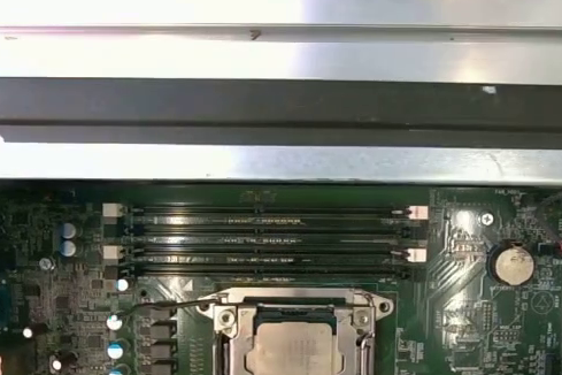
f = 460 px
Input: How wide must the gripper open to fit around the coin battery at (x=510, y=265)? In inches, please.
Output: 1.0 in
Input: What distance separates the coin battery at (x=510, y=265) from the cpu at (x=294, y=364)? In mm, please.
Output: 124 mm
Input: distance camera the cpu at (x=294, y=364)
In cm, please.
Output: 23.6 cm
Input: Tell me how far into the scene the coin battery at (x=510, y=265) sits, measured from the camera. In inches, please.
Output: 9.3 in
